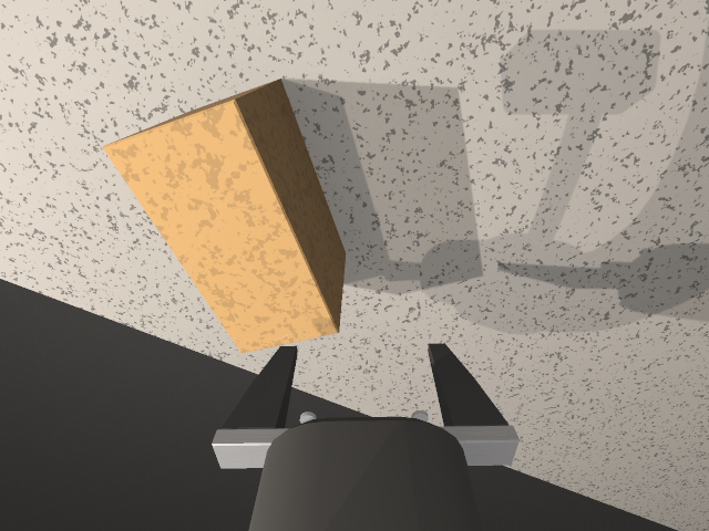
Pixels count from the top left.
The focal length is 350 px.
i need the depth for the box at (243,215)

~0.151 m

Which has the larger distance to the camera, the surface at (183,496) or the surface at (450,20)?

the surface at (183,496)

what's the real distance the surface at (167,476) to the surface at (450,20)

~2.442 m

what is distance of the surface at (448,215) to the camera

~0.240 m

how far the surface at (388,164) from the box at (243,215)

~0.108 m

